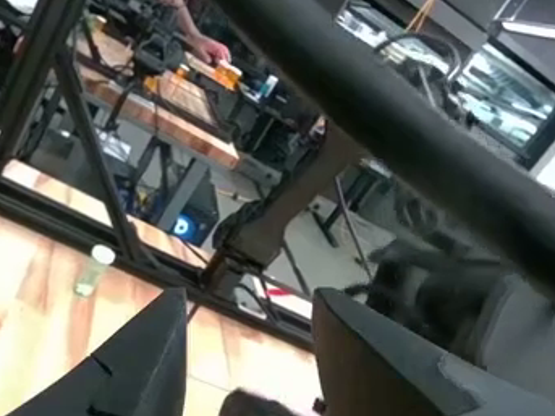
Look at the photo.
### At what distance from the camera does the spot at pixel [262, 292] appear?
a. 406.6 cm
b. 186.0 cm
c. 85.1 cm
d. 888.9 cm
c

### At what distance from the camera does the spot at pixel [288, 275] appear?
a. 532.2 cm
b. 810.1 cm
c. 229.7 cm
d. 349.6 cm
d

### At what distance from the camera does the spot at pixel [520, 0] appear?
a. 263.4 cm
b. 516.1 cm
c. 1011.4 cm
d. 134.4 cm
b

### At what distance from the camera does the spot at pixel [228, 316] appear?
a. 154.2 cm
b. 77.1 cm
b

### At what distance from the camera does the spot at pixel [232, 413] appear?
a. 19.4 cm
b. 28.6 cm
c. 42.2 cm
b

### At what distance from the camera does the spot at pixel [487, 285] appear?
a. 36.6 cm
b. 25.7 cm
b

